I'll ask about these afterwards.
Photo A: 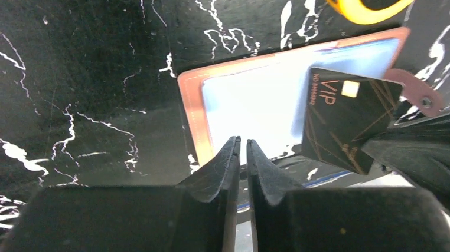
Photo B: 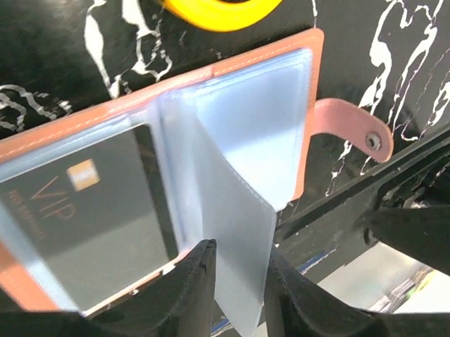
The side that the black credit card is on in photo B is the left.
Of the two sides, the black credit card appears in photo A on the right.
